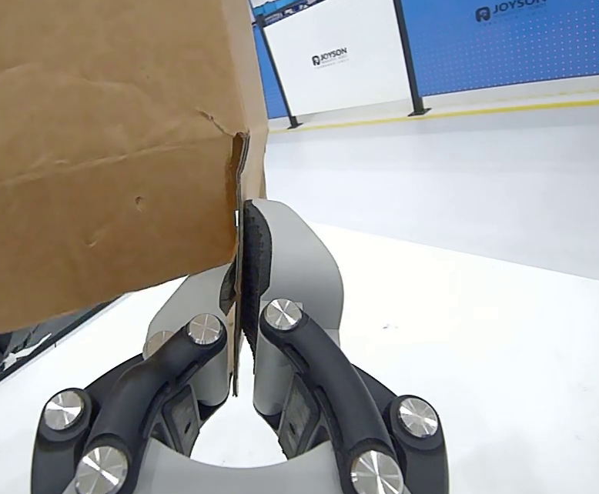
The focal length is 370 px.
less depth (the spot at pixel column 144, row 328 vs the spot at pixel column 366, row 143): the spot at pixel column 144, row 328
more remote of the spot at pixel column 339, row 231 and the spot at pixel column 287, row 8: the spot at pixel column 287, row 8
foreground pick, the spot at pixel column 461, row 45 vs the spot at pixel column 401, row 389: the spot at pixel column 401, row 389
